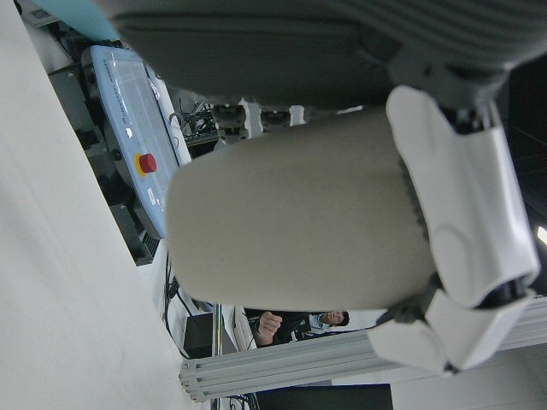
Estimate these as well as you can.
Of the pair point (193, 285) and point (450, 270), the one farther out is point (193, 285).
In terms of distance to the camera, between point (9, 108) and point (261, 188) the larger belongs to point (9, 108).
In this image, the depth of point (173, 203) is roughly 12.4 cm.
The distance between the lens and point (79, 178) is 45.7 cm.
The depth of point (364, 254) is 10.1 cm.
